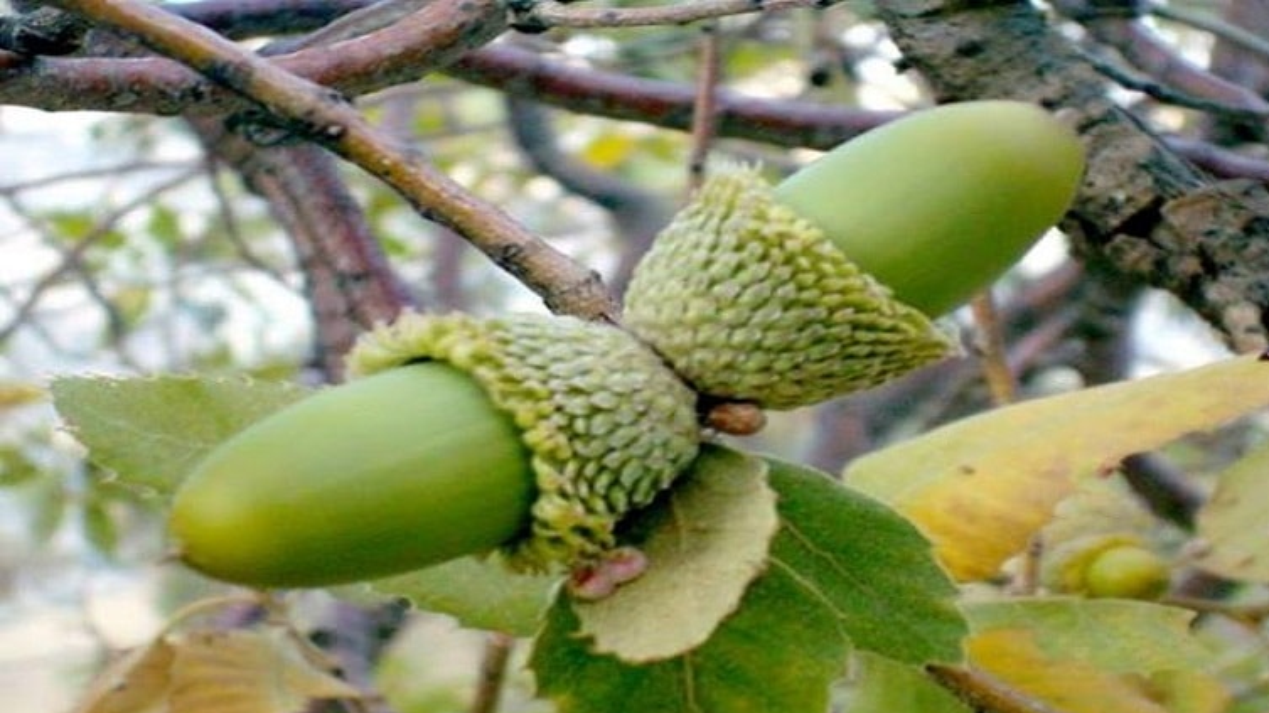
A gripper closing on the acorn cap at [562, 415] needs an opening of about 0.028 meters.
The acorn cap at [562, 415] sits 0.240 meters from the camera.
